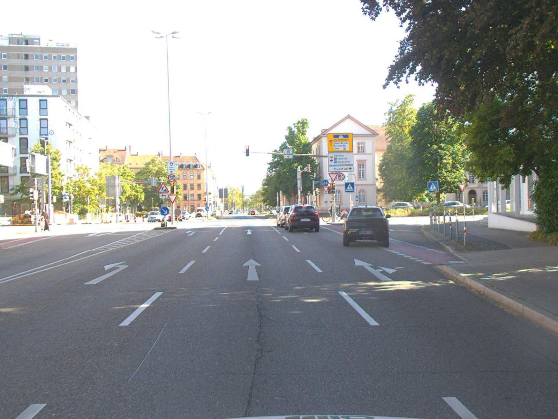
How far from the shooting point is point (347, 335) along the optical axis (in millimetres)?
6888

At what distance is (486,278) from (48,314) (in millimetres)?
8042

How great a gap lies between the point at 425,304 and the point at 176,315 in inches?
153

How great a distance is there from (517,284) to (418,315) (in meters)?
3.13

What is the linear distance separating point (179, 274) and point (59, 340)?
21.0 feet

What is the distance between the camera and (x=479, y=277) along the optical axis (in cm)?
1132

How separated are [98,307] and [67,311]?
47cm

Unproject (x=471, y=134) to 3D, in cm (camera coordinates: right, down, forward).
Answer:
(708, -262, 2048)

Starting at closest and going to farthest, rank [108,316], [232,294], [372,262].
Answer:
[108,316]
[232,294]
[372,262]

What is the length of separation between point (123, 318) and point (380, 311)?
372cm

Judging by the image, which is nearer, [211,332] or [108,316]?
[211,332]

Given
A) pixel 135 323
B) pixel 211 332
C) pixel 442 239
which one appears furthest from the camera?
pixel 442 239

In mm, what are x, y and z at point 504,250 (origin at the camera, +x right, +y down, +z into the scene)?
(7274, 1259, 17919)

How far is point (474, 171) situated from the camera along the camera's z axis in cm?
2401

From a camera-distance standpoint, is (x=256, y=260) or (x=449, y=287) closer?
(x=449, y=287)

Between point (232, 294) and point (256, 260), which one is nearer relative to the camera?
point (232, 294)

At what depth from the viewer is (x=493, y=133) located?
20023 mm

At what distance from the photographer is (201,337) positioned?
268 inches

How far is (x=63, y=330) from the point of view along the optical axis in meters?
7.31

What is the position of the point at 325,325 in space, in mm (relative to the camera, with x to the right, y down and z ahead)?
(624, 1467, 7463)

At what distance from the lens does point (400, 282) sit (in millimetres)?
11421

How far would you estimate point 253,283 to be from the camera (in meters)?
11.3

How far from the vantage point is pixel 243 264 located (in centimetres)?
1509
